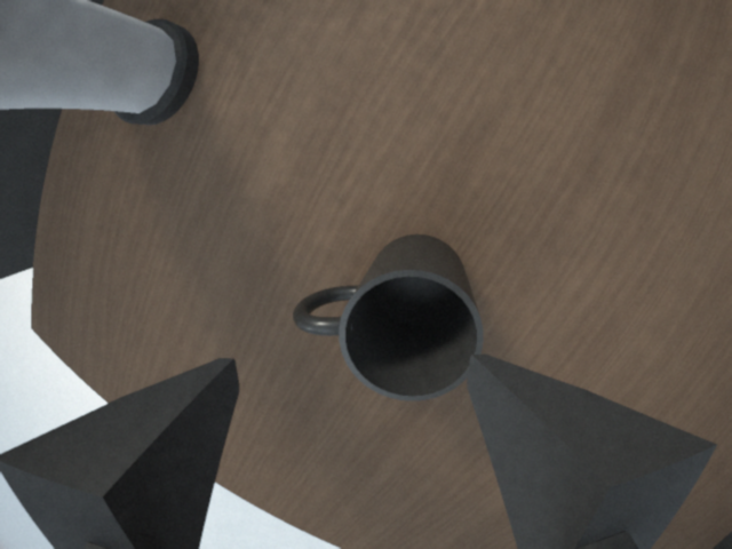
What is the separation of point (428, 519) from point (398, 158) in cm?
34.2

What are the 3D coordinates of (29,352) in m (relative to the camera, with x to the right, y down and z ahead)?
(-2.035, 0.473, 1.606)

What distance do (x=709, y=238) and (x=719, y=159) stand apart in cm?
6.4

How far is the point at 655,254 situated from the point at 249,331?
1.072 ft

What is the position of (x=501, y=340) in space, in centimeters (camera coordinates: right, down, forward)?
(10.0, 4.9, 26.4)

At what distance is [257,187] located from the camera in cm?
26.3

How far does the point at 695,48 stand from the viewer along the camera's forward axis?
17.4cm

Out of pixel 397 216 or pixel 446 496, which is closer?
pixel 397 216

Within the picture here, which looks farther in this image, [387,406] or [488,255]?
[387,406]

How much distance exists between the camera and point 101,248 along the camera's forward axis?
0.305m

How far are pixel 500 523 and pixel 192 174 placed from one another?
43.8cm

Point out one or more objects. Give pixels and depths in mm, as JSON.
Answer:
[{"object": "mug", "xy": [404, 320], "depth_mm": 268}]

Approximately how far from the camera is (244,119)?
0.824 ft

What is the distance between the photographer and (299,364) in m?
0.297

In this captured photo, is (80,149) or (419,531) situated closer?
(80,149)

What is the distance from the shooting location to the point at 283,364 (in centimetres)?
30.0

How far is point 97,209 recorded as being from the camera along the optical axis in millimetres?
294

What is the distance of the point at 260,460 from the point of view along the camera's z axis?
13.33 inches
